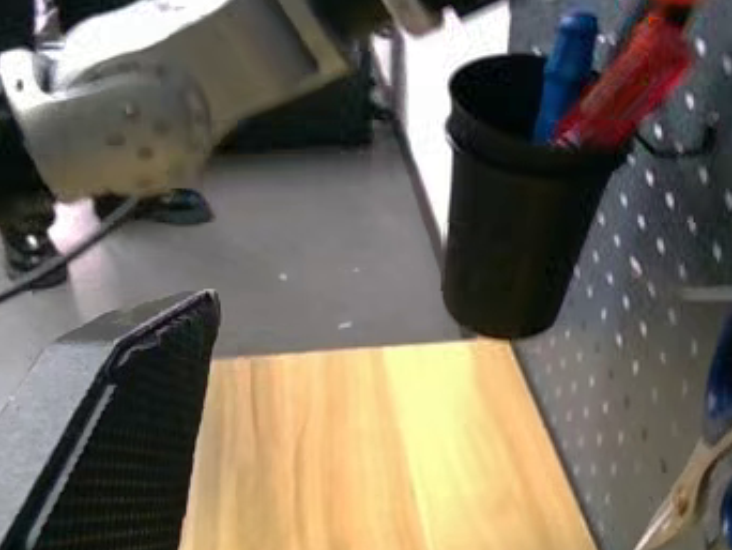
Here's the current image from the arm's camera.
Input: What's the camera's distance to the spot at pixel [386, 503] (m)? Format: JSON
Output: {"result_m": 0.520}
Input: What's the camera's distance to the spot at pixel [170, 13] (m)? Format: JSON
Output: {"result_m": 0.301}
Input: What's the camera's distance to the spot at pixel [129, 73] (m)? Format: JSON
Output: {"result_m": 0.300}
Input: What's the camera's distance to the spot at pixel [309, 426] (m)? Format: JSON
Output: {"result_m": 0.581}
